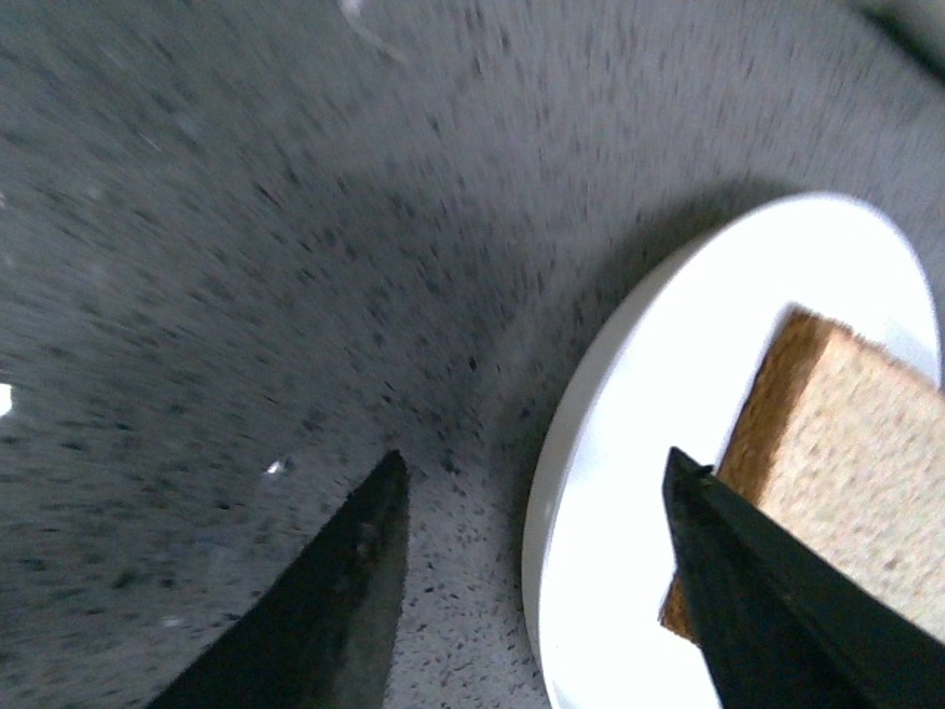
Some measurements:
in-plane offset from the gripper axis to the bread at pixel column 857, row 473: right: 10.5 cm / down: 4.9 cm
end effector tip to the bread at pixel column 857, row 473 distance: 12.9 cm
